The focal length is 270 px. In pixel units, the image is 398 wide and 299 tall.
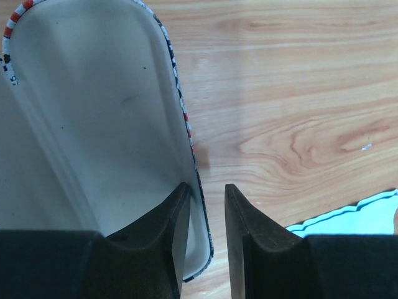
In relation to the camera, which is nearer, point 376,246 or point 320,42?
point 376,246

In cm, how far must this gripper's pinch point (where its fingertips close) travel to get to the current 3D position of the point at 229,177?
2.6

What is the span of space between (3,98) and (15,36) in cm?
2.6

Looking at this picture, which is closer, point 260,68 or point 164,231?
point 164,231

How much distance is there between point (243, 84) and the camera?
14.8cm

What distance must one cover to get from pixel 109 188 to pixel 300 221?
0.489 ft

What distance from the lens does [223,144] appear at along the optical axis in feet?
0.523

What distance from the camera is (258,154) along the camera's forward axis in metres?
0.170

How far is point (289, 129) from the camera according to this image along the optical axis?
17.0cm

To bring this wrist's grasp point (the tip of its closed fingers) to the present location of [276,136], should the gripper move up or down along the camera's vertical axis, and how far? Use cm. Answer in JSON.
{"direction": "up", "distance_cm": 2.8}

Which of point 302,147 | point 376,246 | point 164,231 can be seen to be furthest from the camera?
point 302,147

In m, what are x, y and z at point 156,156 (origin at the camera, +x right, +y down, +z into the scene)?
(-0.023, 0.004, 0.146)

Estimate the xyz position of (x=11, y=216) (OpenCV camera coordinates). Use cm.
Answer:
(-9.3, 3.3, 13.5)

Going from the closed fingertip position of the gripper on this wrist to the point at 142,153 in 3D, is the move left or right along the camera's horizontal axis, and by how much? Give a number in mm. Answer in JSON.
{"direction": "left", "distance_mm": 35}

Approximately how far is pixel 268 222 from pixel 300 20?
114mm

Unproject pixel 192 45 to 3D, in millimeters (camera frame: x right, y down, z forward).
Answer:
(-3, -51, 131)

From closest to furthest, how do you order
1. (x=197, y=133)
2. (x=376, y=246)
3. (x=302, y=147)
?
(x=376, y=246) → (x=197, y=133) → (x=302, y=147)

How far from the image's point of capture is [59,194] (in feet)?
0.459

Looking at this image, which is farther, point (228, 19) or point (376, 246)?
point (228, 19)

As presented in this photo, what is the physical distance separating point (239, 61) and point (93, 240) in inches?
5.03

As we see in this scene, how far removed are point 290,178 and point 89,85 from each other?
0.141m

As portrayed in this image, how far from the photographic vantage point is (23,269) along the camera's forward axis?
3.2 centimetres

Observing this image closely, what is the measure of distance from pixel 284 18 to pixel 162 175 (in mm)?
107

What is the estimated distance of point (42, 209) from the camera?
0.140 meters

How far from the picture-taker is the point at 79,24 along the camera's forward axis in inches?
4.48

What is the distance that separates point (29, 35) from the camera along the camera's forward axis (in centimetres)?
11.1

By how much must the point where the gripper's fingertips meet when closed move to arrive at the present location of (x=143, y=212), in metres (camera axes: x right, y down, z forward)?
(-0.037, 0.016, 0.007)
